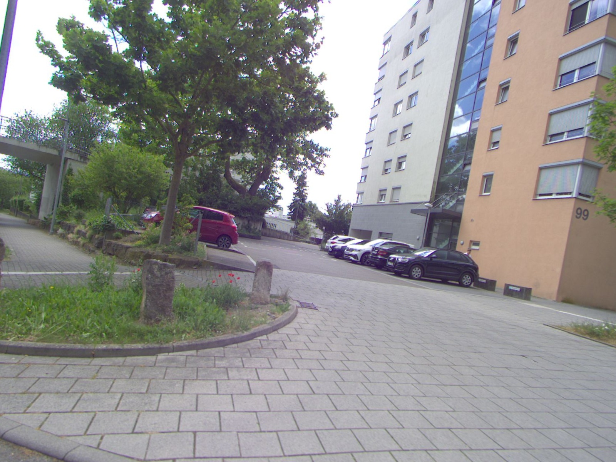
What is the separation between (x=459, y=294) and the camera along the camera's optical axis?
1351 centimetres

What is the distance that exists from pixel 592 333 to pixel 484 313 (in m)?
2.15

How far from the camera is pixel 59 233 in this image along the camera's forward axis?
753 inches

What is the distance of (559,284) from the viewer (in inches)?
701

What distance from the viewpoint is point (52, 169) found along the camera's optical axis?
96.7 feet

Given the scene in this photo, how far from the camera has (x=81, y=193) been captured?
82.6 ft

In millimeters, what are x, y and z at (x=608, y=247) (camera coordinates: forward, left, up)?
(18433, -14221, -780)

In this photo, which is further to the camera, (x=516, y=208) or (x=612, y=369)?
(x=516, y=208)

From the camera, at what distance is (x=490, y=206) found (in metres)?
22.9

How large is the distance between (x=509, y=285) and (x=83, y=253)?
20004 millimetres

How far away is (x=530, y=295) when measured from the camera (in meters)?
16.0

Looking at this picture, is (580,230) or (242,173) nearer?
(580,230)

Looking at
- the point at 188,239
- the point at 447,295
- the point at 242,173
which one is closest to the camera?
the point at 188,239

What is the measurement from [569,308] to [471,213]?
10443mm

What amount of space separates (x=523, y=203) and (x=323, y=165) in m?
19.0

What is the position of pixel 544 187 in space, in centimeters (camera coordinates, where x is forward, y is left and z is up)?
(1969, -1198, 212)

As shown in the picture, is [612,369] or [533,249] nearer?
[612,369]

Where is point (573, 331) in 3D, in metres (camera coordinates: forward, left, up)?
(8.66, -5.97, -2.18)

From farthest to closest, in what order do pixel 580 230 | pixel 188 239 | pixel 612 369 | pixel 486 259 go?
pixel 486 259
pixel 580 230
pixel 188 239
pixel 612 369

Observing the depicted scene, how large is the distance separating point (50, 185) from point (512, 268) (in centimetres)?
3280

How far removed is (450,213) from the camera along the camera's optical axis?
81.5 ft

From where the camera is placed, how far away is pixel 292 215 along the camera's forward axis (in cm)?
6358

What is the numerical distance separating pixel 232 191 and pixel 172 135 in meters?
23.5
